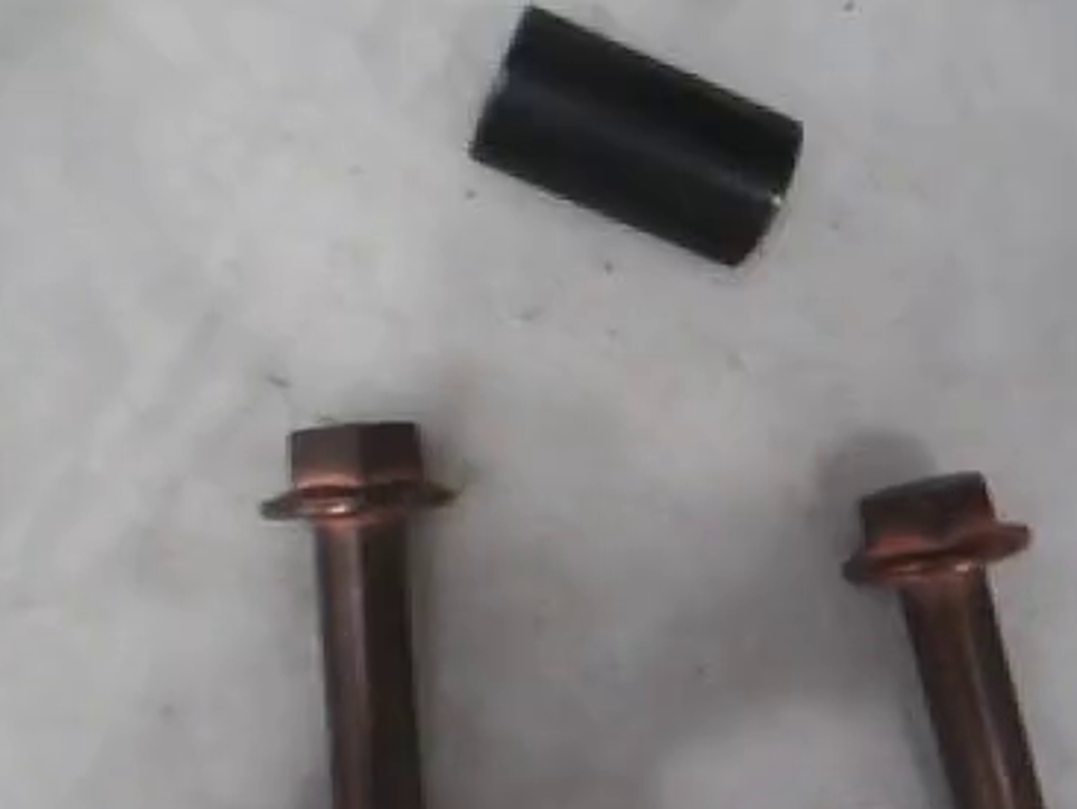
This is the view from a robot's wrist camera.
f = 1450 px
Split the photo with one vertical cut so the outer bolt at pixel (969, 692) and the inner bolt at pixel (369, 763) land in different parts: is the inner bolt at pixel (369, 763) in the right or left part? Answer in JSON.
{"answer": "left"}

Suppose a detector swapped the horizontal pixel positions of the inner bolt at pixel (369, 763) and the outer bolt at pixel (969, 692), with x growing rightward. Would the x-value it gives the inner bolt at pixel (369, 763) be too large or too small? Answer in JSON.
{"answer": "too large"}

